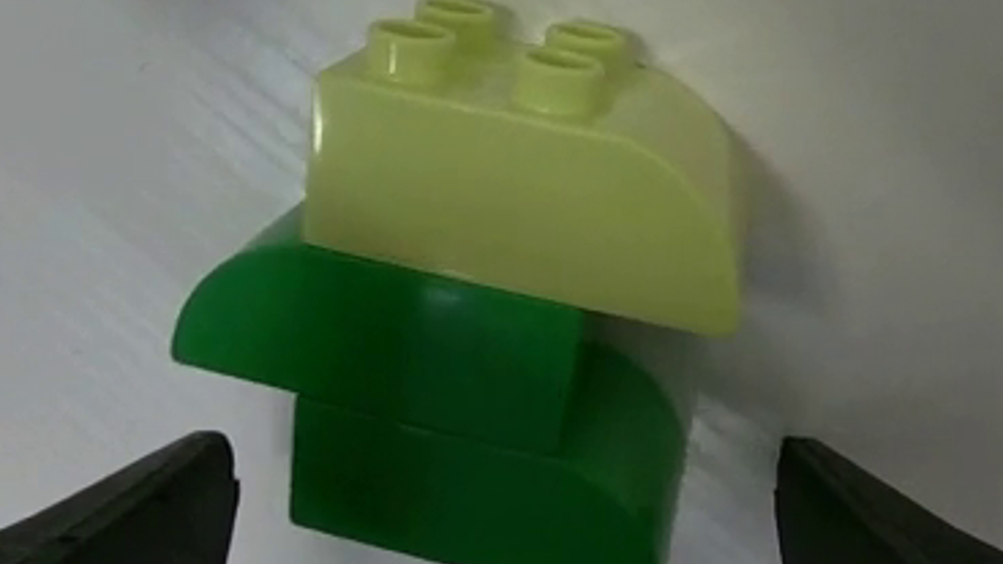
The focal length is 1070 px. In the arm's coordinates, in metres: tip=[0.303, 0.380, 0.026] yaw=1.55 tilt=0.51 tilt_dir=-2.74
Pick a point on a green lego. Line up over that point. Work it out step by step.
Green lego: at (418, 347)
Going straight down, the gripper lands at: (500, 462)
Offset right in the image: about -0.003 m
Offset up in the image: about 0.027 m
Image right, in the arm's axes = (cos(yaw), sin(yaw)) = (cos(1.55), sin(1.55)) = (0.021, 1.000)
Image up, in the arm's axes = (-sin(yaw), cos(yaw)) = (-1.000, 0.021)
Move = offset right * image right + offset up * image up = -0.003 * (0.021, 1.000) + 0.027 * (-1.000, 0.021) = (-0.027, -0.002) m
Target = tip + move = (0.303, 0.380) + (-0.027, -0.002) = (0.276, 0.378) m
Distance to move = sqrt((-0.027)^2 + (-0.002)^2) = 0.027 m
Lined up before the move (within 0.02 m)? 0.027 >= 0.02, so no
